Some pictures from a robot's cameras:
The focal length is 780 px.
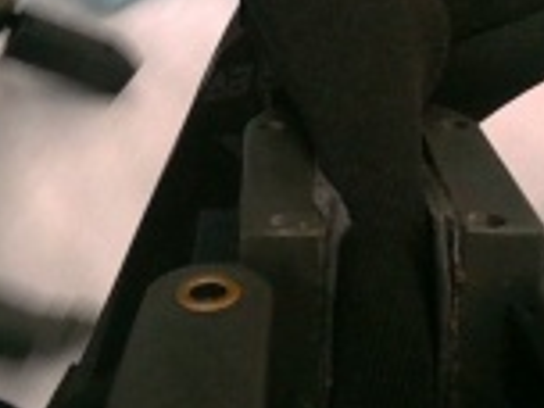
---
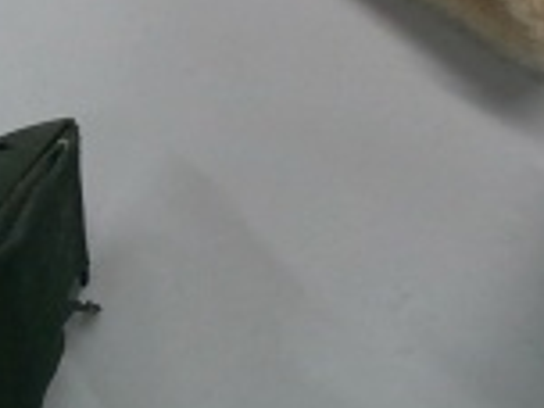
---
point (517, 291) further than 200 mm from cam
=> no
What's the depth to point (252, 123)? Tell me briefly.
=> It's roughly 116 mm from the lens.
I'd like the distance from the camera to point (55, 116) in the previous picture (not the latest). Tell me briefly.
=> Roughly 266 mm from the viewpoint.
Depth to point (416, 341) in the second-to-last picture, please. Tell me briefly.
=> Somewhere near 80 mm.
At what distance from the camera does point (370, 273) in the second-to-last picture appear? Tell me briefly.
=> I'd estimate 84 mm.
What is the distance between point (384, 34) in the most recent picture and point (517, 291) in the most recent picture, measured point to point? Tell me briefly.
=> Close to 45 mm.
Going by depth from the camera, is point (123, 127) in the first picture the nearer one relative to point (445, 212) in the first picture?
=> no
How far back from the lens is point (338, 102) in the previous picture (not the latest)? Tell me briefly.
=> It's roughly 92 mm from the lens.
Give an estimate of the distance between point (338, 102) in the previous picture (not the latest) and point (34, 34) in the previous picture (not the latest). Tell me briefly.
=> Approximately 177 mm.
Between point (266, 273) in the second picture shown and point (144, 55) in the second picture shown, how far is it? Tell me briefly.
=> Looks like 41 mm.
